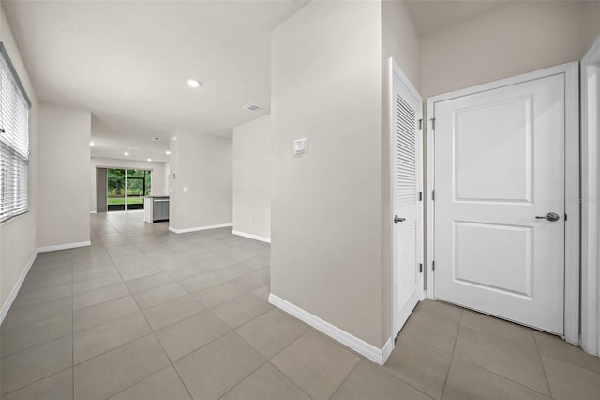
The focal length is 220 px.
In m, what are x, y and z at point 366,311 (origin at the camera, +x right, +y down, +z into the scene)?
(0.45, 0.75, 1.52)

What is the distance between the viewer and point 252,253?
4.03 metres

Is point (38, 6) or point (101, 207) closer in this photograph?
point (38, 6)

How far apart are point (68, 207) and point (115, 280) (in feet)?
9.12

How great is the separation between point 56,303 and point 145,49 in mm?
2784

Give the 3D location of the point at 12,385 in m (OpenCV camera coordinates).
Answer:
(-1.60, 1.03, 1.25)

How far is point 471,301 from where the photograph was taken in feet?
6.70

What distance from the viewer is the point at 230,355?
1506 millimetres

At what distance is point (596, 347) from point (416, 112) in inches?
82.6

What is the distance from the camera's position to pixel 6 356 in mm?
1473

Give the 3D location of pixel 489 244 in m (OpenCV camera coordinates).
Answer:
(1.65, 0.39, 1.96)

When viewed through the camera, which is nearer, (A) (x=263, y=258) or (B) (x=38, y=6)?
(B) (x=38, y=6)

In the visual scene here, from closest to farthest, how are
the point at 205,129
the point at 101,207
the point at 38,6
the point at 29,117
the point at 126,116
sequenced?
the point at 38,6
the point at 29,117
the point at 126,116
the point at 205,129
the point at 101,207

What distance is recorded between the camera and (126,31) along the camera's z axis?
7.33 ft

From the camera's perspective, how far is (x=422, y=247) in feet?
7.29

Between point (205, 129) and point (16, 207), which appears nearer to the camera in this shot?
point (16, 207)

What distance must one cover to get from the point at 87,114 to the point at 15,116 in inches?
85.7

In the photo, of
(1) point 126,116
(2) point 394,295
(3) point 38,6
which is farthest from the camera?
(1) point 126,116

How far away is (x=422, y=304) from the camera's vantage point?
2.16 m

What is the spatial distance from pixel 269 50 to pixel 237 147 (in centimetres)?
335

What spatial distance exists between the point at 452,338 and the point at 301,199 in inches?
60.8

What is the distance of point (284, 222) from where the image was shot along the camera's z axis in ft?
6.77

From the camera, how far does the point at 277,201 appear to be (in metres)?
2.13
